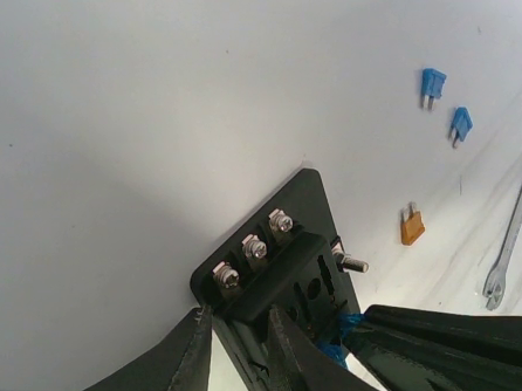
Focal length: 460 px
**Question:** lateral offset of the wrench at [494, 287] from the gripper fingers, in m?
**Answer:** 0.214 m to the right.

**Question:** Say whether the lt-blue fuse at [461, 127] is less than 0.5 m from the pincer tips.
**Answer:** Yes.

**Question:** What distance is the wrench from the camera at, in m?
**Answer:** 0.370 m.

